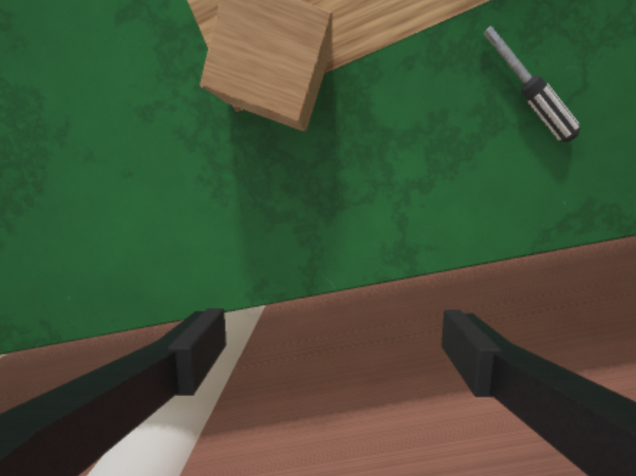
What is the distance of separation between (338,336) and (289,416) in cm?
18.8

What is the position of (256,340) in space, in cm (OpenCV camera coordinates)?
(-9.9, 17.0, 61.2)

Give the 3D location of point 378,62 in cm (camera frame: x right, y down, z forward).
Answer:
(4.0, -11.2, 25.7)

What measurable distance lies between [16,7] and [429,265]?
0.32 metres

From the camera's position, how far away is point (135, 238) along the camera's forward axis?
0.28 m

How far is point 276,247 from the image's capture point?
0.28 m

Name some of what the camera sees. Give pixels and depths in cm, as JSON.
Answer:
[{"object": "cube", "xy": [267, 52], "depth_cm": 20.7}, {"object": "screwdriver", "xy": [539, 93], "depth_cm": 24.3}]

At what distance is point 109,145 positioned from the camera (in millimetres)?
273

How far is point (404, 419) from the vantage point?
1.129 feet

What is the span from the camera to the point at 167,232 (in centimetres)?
28.1

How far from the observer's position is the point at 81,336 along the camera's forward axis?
297mm

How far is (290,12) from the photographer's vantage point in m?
0.20

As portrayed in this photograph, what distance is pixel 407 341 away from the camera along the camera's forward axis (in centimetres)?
49.7

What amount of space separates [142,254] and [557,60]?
1.023ft
